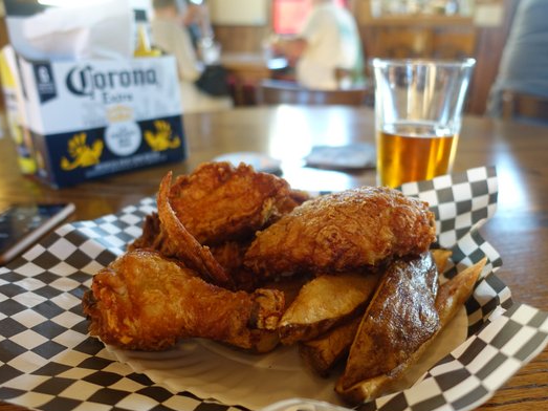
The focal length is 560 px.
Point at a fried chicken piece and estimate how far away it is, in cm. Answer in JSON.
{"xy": [175, 306], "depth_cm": 32.1}
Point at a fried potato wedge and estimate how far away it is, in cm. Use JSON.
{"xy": [409, 359], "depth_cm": 30.6}
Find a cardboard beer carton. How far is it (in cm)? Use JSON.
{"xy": [102, 115], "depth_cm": 58.1}
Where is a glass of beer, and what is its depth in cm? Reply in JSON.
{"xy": [418, 116], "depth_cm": 53.7}
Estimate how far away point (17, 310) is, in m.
0.35
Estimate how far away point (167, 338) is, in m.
0.32
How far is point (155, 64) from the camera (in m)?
0.61
